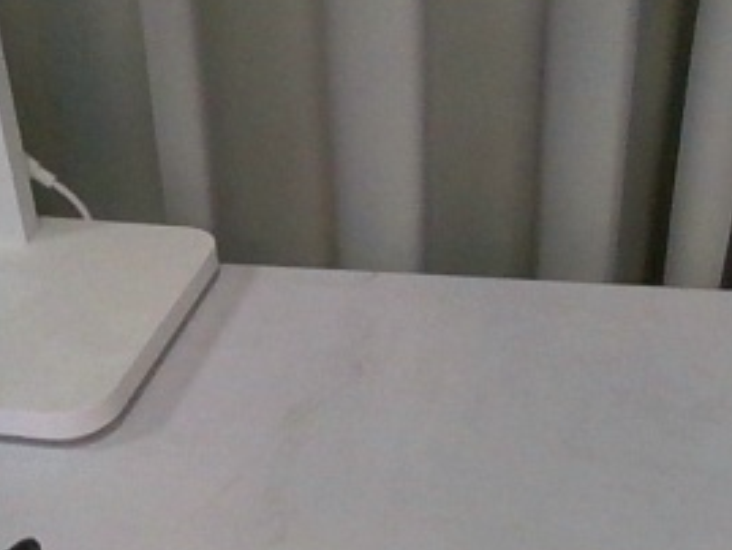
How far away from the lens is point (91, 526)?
361 mm

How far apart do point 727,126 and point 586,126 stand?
0.06 meters

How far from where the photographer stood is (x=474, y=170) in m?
0.54

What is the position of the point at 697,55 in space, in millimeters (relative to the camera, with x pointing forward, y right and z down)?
(467, 143, -94)

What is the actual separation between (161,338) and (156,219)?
0.14 m

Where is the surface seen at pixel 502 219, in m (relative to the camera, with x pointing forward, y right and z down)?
(0.554, 0.069, -0.028)

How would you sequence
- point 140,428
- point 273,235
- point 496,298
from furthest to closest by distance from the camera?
point 273,235 → point 496,298 → point 140,428

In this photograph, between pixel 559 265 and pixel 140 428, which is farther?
pixel 559 265

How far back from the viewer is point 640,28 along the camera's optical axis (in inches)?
18.93

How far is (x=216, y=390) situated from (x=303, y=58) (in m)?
0.18

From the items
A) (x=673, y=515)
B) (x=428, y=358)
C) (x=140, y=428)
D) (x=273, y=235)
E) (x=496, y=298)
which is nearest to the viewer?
(x=673, y=515)

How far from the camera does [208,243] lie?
1.682 feet

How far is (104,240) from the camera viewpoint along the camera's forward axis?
518 mm

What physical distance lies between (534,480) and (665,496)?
1.79 inches

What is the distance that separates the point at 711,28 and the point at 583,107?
66 millimetres

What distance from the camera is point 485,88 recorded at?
52.5 cm

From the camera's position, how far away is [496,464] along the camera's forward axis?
1.281 ft

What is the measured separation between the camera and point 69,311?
0.46 m

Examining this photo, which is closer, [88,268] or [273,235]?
[88,268]

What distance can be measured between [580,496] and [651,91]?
21.0 cm

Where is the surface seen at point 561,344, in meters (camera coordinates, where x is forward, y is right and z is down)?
(0.471, 0.085, 0.031)

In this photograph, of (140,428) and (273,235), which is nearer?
(140,428)

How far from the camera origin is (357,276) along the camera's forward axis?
1.749 feet
